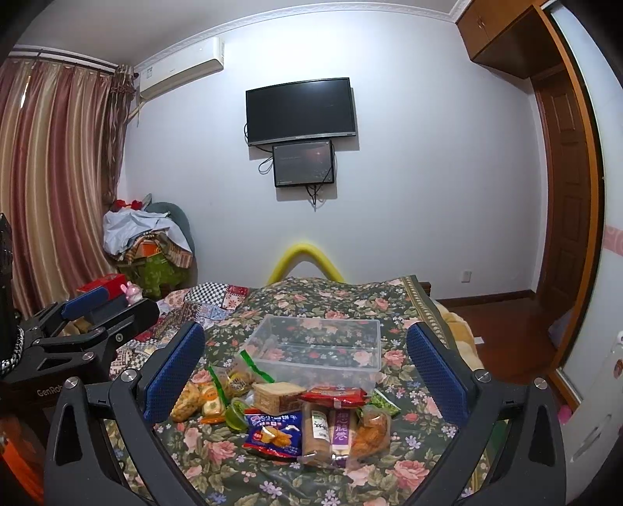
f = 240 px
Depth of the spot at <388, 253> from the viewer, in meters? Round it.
Roughly 1.6 meters.
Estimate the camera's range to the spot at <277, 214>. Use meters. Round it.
Roughly 1.7 meters.
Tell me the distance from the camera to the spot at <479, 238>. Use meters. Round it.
Roughly 1.5 meters.
